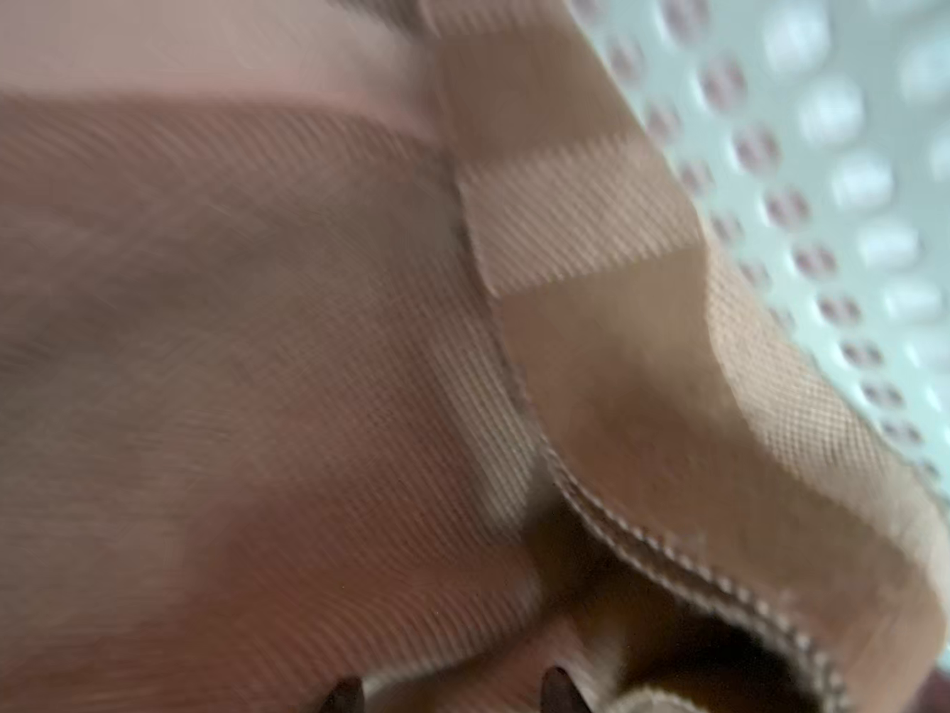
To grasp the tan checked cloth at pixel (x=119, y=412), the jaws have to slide left.
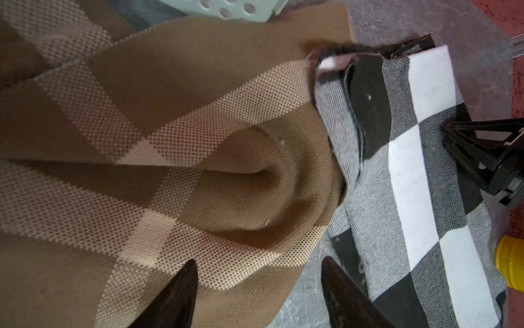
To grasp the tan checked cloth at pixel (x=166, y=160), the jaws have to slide left.
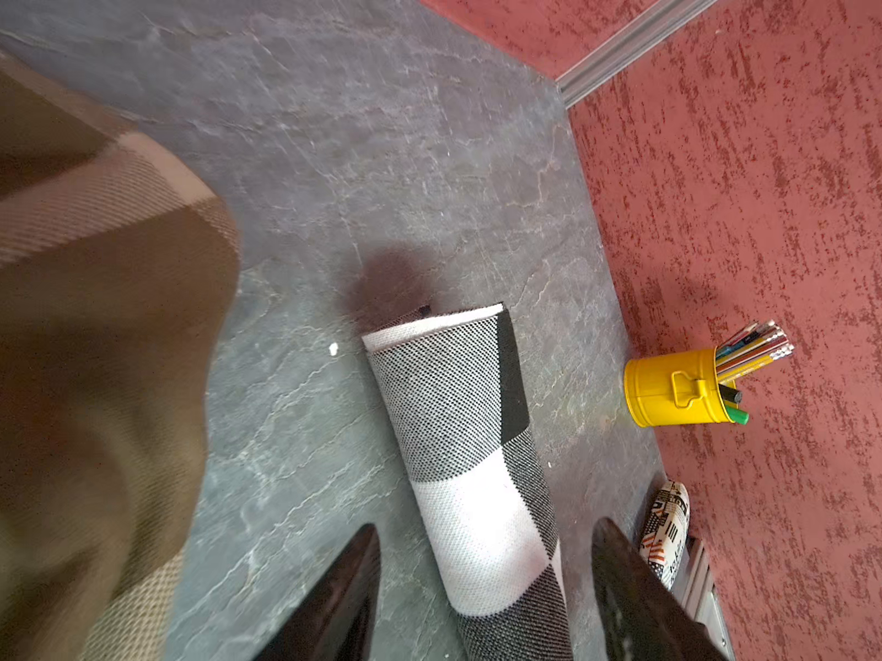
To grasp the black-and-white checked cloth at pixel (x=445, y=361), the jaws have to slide left.
